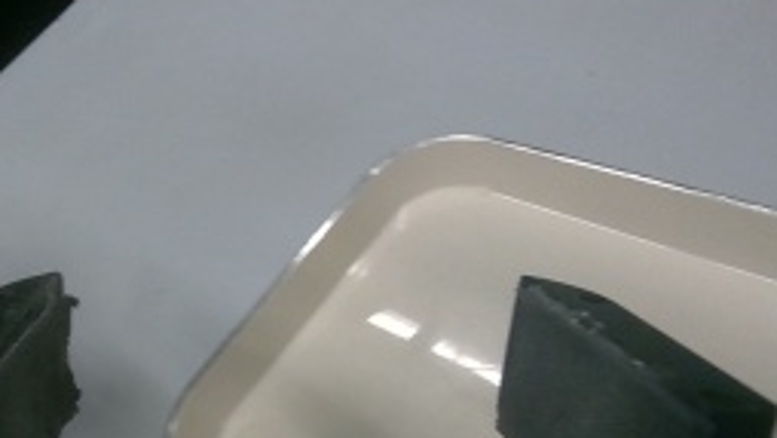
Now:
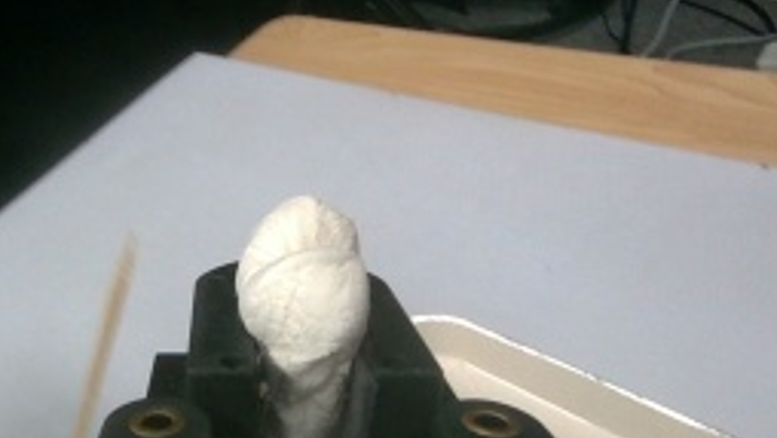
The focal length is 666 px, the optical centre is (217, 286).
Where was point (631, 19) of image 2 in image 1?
out of view
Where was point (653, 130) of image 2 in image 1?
out of view
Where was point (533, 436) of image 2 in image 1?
on the gripper
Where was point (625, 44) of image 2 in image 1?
out of view
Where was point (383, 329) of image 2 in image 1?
on the gripper
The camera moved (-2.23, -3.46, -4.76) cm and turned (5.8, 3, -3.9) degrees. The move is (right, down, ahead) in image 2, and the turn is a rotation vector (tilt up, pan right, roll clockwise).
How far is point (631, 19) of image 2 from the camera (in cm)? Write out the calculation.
Same point in image 1: out of view, so can't triangulate
Estimated depth ~ 137.7 cm
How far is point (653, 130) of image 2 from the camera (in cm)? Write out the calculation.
Same point in image 1: out of view, so can't triangulate
Estimated depth ~ 35.3 cm
